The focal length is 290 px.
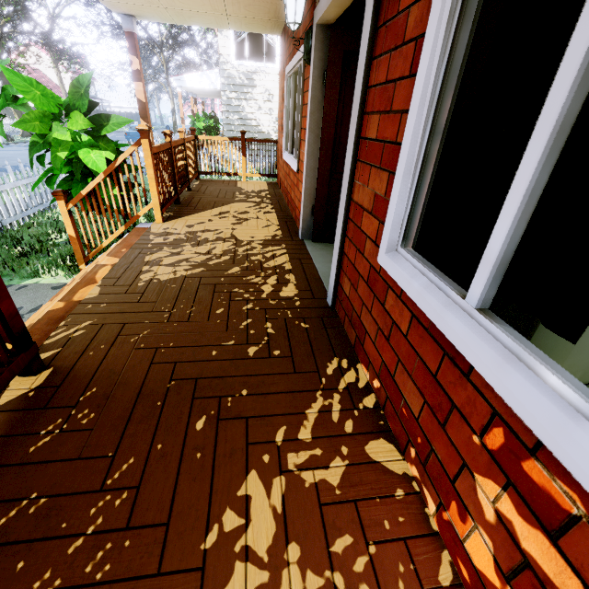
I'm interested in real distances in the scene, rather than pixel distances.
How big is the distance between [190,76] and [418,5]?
14743 millimetres

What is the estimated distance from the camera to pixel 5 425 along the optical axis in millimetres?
1381

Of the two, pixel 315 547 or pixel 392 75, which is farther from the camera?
pixel 392 75

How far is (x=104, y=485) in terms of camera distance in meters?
1.18

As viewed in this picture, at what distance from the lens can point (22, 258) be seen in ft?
15.0

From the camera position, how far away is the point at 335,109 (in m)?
3.06

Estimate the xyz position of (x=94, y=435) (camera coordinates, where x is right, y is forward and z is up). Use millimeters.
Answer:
(-926, 1362, -653)

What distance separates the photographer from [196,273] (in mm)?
2822

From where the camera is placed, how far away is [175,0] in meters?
4.48

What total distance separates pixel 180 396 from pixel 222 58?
15157mm

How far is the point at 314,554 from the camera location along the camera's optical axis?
3.39ft

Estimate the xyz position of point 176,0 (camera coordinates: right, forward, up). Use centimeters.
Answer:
(-180, 447, 447)

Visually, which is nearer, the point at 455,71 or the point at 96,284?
the point at 455,71

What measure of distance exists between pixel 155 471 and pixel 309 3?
4.42 metres

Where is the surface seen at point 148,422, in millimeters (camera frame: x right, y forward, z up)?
(-711, 1435, -625)

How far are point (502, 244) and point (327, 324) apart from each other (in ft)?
4.90

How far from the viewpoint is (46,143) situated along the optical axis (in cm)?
355

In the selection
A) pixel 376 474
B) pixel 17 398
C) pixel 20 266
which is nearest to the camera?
pixel 376 474

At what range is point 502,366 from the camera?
2.59 ft

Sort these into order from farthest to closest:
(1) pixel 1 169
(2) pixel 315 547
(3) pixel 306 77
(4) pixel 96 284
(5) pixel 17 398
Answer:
(1) pixel 1 169 > (3) pixel 306 77 > (4) pixel 96 284 > (5) pixel 17 398 > (2) pixel 315 547

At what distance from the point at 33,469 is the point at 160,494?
0.56 meters

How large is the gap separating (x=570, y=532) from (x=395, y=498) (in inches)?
26.3

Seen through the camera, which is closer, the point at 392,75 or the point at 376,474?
the point at 376,474
